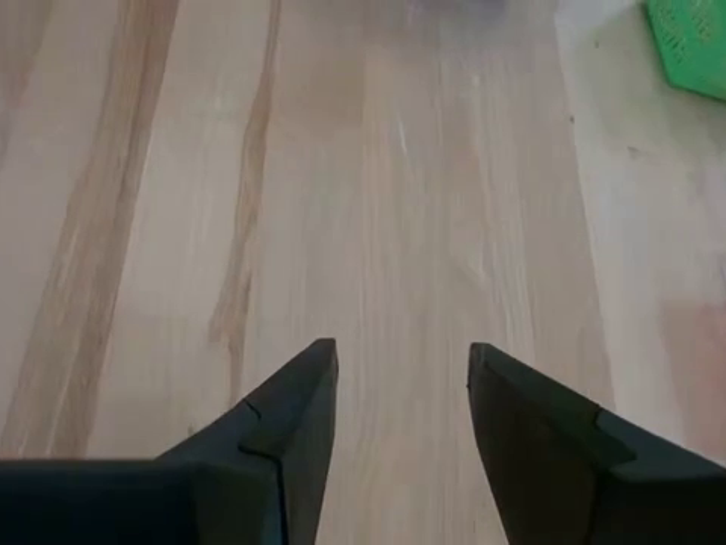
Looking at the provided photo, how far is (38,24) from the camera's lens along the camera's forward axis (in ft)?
0.65

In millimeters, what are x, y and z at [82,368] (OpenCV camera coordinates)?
(-95, 33, 164)

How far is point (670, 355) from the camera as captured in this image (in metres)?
0.27

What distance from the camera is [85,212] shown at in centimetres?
18.1

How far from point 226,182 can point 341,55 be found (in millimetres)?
100

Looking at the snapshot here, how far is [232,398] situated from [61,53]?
0.16 metres

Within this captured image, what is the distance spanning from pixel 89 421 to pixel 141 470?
5.91 inches

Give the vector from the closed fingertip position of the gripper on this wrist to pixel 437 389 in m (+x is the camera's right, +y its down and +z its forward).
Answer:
(0.022, 0.032, 0.103)

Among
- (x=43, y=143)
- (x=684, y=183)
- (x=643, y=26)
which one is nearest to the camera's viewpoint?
(x=43, y=143)

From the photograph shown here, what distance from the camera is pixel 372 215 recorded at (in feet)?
0.75

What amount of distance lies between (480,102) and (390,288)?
5.29 inches

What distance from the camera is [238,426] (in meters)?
0.07

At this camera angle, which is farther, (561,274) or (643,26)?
(643,26)

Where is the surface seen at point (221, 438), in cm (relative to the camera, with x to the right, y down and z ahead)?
(-1.8, 2.1, 6.2)

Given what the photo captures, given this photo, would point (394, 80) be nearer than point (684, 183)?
Yes

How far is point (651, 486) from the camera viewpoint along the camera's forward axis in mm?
51

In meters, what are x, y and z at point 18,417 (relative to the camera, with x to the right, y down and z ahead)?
(-0.109, 0.046, 0.153)

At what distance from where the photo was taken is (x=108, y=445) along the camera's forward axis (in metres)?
0.16

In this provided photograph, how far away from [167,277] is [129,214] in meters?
0.03

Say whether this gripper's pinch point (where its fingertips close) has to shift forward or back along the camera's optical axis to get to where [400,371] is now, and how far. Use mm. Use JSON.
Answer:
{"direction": "forward", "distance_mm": 99}

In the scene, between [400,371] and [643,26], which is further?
[643,26]

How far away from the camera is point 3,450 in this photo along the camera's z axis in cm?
14.9

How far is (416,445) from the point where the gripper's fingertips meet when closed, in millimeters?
105

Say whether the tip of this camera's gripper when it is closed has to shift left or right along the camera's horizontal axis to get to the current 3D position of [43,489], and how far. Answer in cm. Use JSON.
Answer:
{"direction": "left", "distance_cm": 3.3}

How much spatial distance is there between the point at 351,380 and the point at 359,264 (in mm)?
51

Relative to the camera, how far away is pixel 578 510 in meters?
0.06

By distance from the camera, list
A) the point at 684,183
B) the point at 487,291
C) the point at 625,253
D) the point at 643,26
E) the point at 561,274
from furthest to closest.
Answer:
the point at 643,26, the point at 684,183, the point at 625,253, the point at 561,274, the point at 487,291
